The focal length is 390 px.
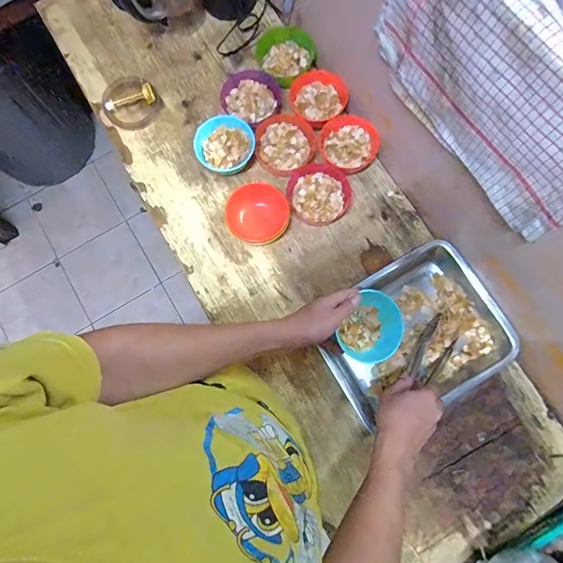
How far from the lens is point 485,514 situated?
643 millimetres

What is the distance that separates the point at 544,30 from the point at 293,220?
0.452m

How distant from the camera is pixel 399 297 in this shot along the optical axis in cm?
71.3

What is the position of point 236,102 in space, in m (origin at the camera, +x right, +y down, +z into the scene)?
(-0.089, -0.353, 0.767)

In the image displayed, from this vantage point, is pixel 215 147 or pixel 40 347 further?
pixel 215 147

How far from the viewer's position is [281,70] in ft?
2.590

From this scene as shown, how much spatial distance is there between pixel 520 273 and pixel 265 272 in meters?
0.415

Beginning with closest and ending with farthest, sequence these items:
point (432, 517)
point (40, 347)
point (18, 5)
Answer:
point (40, 347), point (432, 517), point (18, 5)

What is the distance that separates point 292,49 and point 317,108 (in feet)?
0.493

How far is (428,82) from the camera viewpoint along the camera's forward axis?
0.521 meters

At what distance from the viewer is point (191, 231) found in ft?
2.456

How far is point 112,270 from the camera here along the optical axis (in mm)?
1532

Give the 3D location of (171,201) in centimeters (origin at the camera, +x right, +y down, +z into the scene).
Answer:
(-21.8, -15.9, 76.7)

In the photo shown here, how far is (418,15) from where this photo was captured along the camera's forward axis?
47.6 centimetres

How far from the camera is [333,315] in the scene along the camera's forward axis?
1.842ft

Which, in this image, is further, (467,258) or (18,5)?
(18,5)

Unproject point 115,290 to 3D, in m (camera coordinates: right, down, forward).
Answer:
(-0.649, 0.034, 1.521)

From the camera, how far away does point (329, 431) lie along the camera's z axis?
0.672 m

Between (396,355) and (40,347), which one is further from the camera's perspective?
(396,355)

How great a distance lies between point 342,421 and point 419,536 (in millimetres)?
217

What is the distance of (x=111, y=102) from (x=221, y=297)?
1.483 feet

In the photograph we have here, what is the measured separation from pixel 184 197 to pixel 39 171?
114.5cm

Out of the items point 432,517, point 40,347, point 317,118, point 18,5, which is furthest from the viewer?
point 18,5
